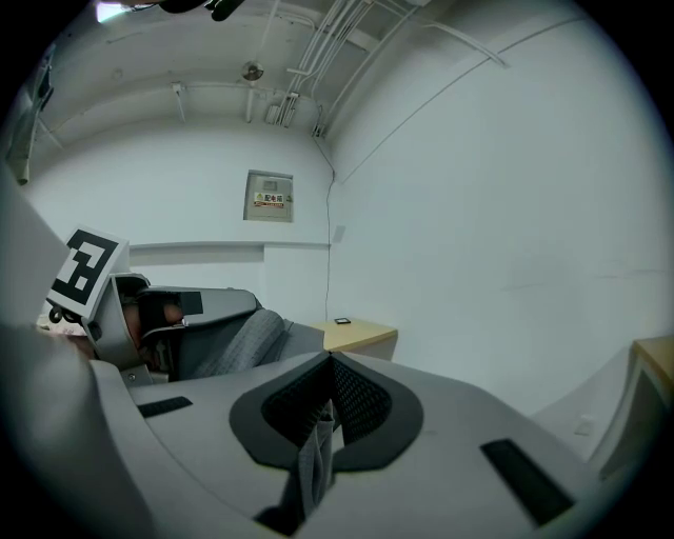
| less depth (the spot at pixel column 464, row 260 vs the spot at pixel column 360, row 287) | spot at pixel column 464, row 260 |
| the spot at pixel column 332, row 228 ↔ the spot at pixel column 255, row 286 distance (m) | 0.9 |
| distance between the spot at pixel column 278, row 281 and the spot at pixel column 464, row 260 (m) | 1.3 |
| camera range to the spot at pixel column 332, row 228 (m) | 1.5 |
